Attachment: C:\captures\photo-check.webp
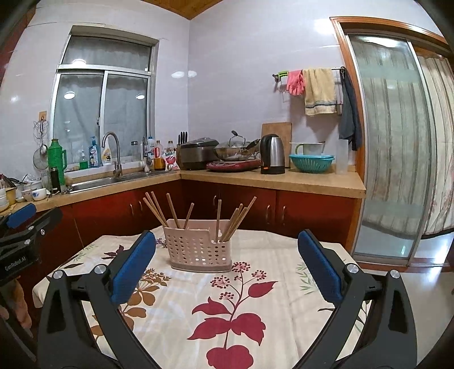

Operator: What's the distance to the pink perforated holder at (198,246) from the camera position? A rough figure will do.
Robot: about 444 mm
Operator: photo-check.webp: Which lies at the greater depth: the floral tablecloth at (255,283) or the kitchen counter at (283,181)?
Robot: the kitchen counter
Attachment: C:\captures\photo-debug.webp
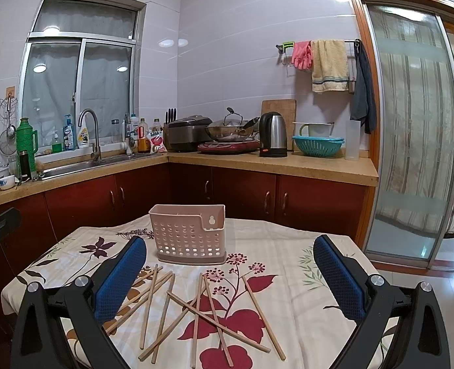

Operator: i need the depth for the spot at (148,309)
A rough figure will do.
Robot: about 336 mm
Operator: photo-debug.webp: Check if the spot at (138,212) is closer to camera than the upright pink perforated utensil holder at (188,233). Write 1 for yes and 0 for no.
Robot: 0
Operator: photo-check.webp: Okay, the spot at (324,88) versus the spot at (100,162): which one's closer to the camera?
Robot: the spot at (324,88)
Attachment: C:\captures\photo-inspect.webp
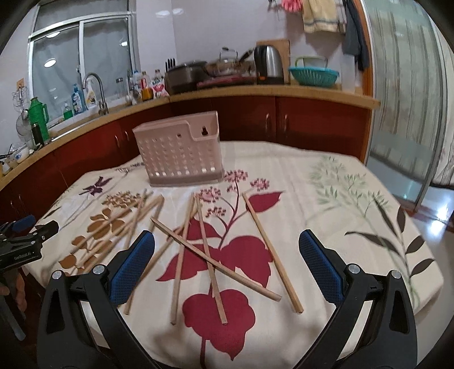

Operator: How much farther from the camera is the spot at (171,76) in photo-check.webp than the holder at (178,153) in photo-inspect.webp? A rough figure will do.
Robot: 1294 mm
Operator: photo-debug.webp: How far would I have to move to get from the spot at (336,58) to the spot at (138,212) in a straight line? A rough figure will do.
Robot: about 1491 mm
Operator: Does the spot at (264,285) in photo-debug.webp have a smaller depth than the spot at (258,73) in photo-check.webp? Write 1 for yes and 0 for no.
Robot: 1
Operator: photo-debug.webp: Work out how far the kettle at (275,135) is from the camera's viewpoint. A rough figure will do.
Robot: about 965 mm
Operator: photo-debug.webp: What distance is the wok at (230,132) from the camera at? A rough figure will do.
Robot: about 1178 mm
